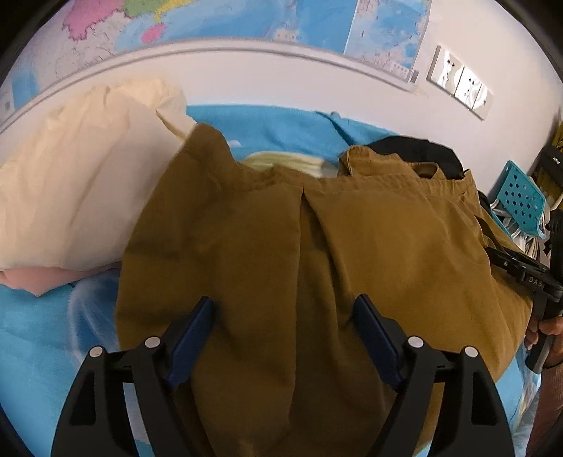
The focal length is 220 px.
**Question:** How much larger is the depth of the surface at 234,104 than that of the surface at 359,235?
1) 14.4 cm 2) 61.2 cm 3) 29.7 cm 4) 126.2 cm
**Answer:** 1)

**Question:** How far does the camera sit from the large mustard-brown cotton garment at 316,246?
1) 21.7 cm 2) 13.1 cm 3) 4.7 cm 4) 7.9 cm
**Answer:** 2)

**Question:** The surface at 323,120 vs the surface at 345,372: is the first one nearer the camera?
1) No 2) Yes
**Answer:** 1)

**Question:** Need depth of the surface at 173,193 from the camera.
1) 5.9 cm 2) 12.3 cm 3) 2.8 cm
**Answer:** 2)

